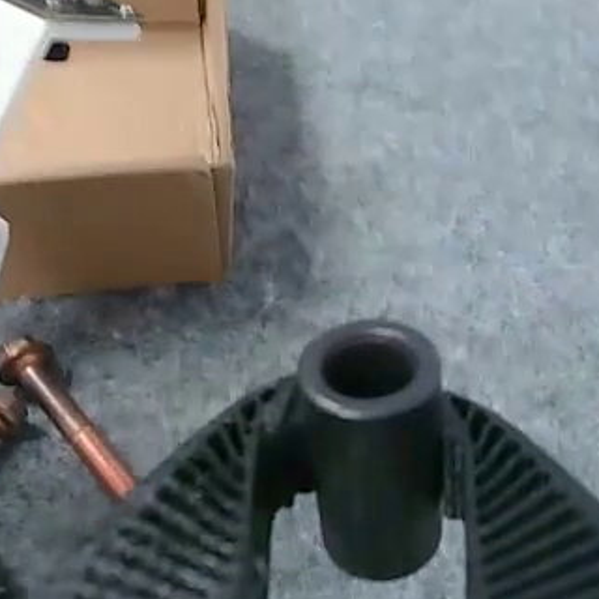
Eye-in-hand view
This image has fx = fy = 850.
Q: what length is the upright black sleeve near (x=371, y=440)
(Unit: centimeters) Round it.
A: 4
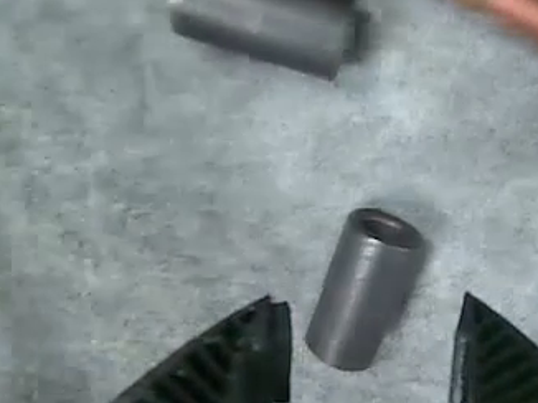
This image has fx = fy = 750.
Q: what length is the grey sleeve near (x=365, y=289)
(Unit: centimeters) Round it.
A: 4
